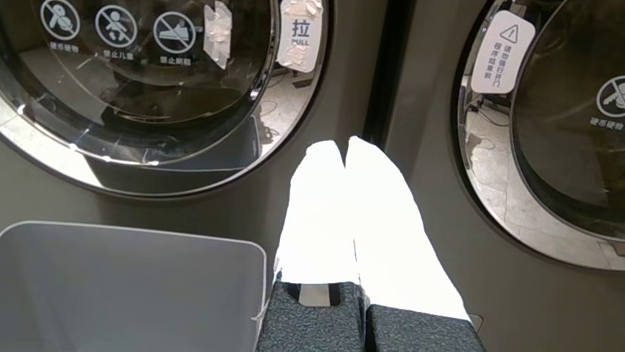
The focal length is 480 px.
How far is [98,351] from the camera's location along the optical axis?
2.708 feet

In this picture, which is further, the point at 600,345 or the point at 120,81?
the point at 600,345

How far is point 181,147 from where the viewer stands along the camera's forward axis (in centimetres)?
70.3

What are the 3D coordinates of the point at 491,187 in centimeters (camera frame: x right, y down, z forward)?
(24.8, 1.6, 67.0)

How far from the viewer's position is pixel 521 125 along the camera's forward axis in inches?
24.40

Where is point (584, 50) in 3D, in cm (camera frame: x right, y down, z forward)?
(31.9, -14.7, 56.4)

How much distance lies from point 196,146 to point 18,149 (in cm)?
27.4

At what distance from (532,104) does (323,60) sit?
26.8cm

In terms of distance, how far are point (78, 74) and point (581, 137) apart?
2.239 feet

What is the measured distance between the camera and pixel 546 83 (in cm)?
58.8

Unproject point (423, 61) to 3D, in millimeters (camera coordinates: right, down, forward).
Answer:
(140, -145, 610)

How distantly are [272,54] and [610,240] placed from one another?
1.776 ft

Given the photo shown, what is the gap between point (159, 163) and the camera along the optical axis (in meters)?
0.71

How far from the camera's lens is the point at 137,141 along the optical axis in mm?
705

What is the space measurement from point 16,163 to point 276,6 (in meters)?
0.49

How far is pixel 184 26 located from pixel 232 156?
0.19 meters

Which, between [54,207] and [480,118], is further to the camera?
[54,207]

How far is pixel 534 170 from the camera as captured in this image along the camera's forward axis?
0.65 meters

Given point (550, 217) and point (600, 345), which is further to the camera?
point (600, 345)

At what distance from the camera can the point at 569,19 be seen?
54.5cm

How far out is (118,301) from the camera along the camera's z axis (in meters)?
0.76
